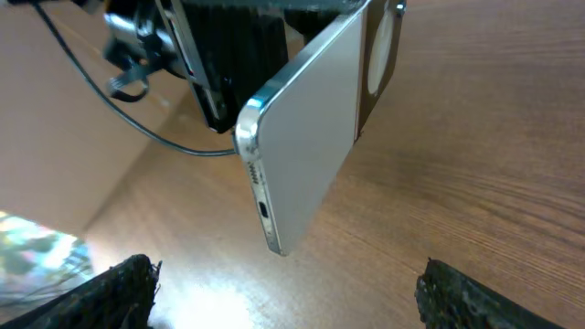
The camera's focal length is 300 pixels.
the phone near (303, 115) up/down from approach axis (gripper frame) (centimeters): up 4
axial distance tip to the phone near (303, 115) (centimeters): 3
